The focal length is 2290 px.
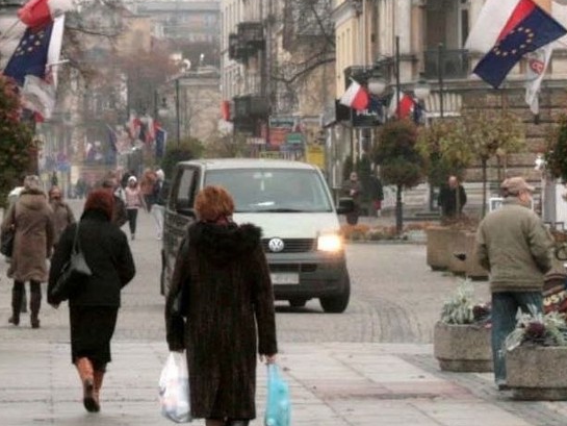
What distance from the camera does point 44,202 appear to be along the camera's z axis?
25.5m

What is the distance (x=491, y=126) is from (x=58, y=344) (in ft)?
98.4

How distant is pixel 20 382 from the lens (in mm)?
18344

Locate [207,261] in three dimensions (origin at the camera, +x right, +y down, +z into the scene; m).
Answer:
(-0.41, 0.26, 12.26)

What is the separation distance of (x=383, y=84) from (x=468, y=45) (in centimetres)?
3877

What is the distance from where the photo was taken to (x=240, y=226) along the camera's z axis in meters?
12.2

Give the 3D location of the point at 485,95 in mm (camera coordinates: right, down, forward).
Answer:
(6122, -3566, 69563)

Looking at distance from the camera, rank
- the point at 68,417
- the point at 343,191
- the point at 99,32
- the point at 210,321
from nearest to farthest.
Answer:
the point at 210,321 → the point at 68,417 → the point at 99,32 → the point at 343,191

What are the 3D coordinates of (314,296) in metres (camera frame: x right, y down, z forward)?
(0.38, 1.02, 28.00)

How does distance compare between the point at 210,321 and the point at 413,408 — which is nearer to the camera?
the point at 210,321

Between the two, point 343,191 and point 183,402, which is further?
point 343,191

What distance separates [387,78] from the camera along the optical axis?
76312mm

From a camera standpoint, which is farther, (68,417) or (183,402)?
(68,417)

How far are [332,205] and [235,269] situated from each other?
1632cm

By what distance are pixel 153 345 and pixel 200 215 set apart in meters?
10.3

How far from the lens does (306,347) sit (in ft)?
73.3

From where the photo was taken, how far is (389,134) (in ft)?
190

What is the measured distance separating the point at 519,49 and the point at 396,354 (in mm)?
7013

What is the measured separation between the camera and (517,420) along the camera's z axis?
15.6m

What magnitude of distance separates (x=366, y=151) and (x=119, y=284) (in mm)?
61185

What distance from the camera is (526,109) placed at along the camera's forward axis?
68.4 metres

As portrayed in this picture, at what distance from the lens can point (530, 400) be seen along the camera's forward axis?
16.8m

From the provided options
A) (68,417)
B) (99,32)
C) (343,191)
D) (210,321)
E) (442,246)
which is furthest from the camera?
(343,191)
